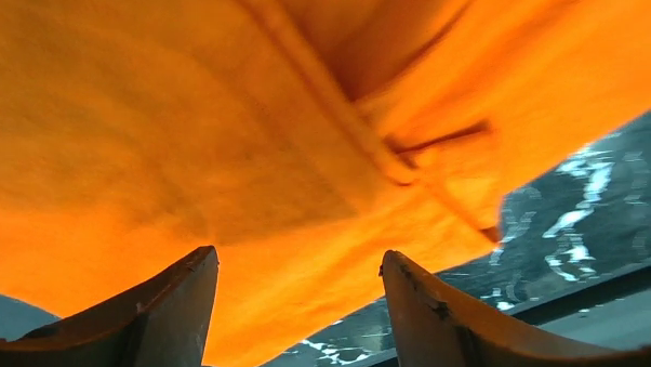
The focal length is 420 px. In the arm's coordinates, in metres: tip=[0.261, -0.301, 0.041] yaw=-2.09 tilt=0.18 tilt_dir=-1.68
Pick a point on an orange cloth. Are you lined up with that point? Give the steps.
Orange cloth: at (308, 105)
Spot straight below the gripper: (294, 216)
Gap right in the image ≈ 0.005 m
Gap up in the image ≈ 0.046 m
Image right, in the arm's axes = (cos(yaw), sin(yaw)) = (cos(-2.09), sin(-2.09)) = (-0.496, -0.868)
Image up, in the arm's axes = (-sin(yaw), cos(yaw)) = (0.868, -0.496)
Move = gap right × image right + gap up × image up = 0.005 × (-0.496, -0.868) + 0.046 × (0.868, -0.496) = (0.037, -0.027) m
Target = tip + move = (0.261, -0.301) + (0.037, -0.027) = (0.298, -0.328) m
Distance to move = √(0.037² + (-0.027)²) = 0.046 m
Lined up (within 0.02 m)? 0.046 ≥ 0.02, so no
